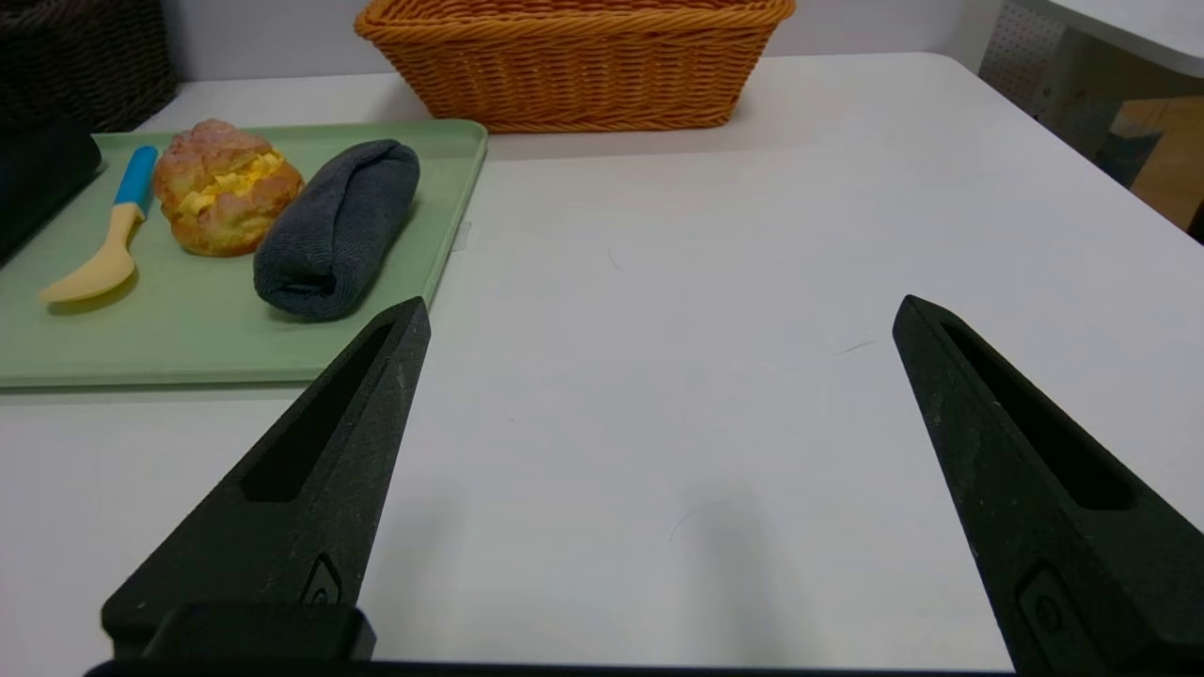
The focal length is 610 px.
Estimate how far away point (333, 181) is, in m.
0.296
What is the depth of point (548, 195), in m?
0.385
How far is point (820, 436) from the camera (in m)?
0.232
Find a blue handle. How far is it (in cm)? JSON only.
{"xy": [135, 181], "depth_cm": 38.7}
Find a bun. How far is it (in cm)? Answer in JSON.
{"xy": [228, 181], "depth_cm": 32.7}
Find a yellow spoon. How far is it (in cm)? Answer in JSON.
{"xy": [102, 274], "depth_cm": 32.7}
